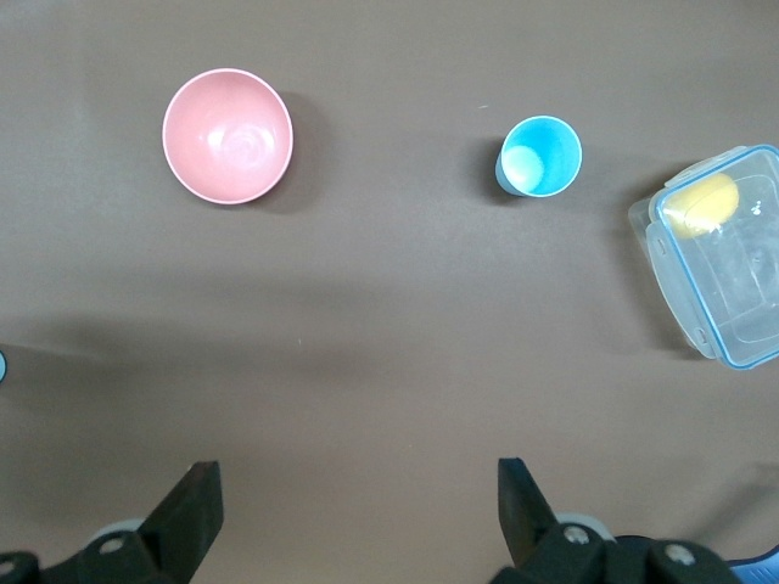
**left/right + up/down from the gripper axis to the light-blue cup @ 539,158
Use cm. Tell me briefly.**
Shift 17.6 centimeters to the right and 16.6 centimeters up.

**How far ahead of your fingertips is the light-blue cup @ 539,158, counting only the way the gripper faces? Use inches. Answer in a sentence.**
Projected onto the approach axis, the distance from the fingertips to the light-blue cup @ 539,158 comes to 14.7 inches.

